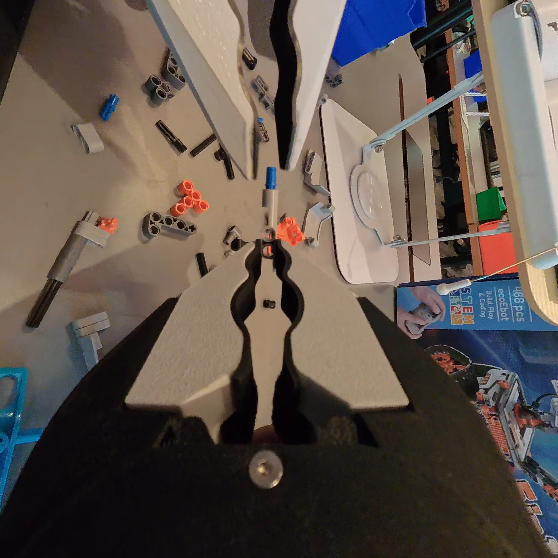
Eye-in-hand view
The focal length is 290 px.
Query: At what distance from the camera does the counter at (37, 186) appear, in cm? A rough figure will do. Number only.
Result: 13
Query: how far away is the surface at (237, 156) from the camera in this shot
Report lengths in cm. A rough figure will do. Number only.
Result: 11
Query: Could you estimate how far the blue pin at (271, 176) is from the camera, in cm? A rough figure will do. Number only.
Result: 13
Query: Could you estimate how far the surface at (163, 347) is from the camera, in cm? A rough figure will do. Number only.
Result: 8
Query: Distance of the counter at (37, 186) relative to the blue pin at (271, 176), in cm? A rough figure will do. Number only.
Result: 11
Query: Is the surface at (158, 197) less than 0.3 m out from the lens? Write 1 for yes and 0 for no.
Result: 1
